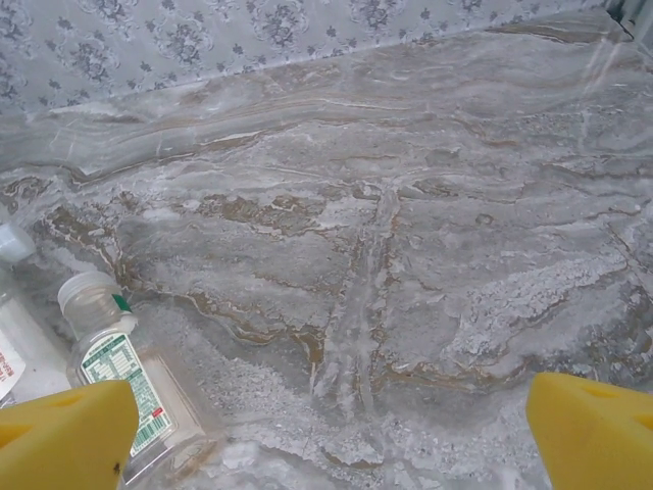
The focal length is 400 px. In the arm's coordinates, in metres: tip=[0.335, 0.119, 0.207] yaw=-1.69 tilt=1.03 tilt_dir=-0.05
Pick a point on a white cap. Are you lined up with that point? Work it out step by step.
White cap: pixel (87, 290)
Spot straight below the gripper: (373, 466)
Offset right in the picture ≈ -0.197 m
Offset up in the picture ≈ 0.114 m
Picture right, in the arm's axes = (cos(yaw), sin(yaw)) = (cos(-1.69), sin(-1.69)) = (-0.119, -0.993)
Picture up, in the arm's axes = (-sin(yaw), cos(yaw)) = (0.993, -0.119)
Move = offset right × picture right + offset up × picture up = -0.197 × (-0.119, -0.993) + 0.114 × (0.993, -0.119) = (0.137, 0.182) m
New position = tip + move = (0.335, 0.119) + (0.137, 0.182) = (0.472, 0.301) m
Distance to move = √(0.137² + 0.182²) = 0.228 m
Lined up (within 0.02 m)? 0.228 ≥ 0.02, so no
